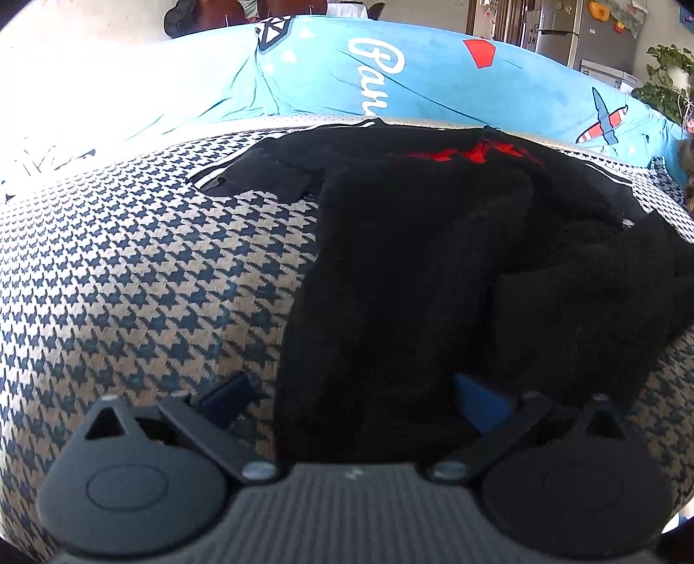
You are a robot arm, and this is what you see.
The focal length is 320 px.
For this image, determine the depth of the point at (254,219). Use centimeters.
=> 24.7
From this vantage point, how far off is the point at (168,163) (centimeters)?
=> 32.5
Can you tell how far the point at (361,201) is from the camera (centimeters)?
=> 22.0
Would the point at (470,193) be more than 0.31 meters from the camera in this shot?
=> nope
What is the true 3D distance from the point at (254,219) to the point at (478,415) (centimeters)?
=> 21.6
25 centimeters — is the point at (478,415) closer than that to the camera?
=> yep
